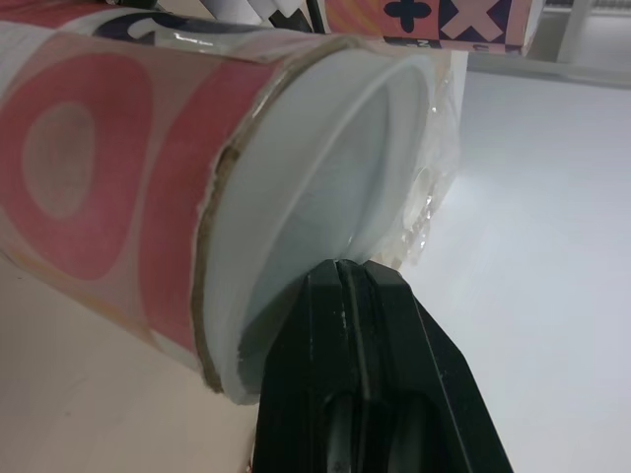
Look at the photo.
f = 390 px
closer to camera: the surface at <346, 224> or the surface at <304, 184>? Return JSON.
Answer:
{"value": "surface at <304, 184>"}
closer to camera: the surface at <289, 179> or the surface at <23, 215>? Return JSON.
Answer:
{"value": "surface at <289, 179>"}
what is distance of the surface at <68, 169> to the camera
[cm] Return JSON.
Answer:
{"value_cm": 8}
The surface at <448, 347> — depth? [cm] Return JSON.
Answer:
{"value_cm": 6}
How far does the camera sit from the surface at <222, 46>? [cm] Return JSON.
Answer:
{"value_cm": 7}
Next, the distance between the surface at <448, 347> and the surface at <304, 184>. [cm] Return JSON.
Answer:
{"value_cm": 4}
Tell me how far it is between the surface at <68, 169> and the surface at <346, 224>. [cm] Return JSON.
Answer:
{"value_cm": 6}
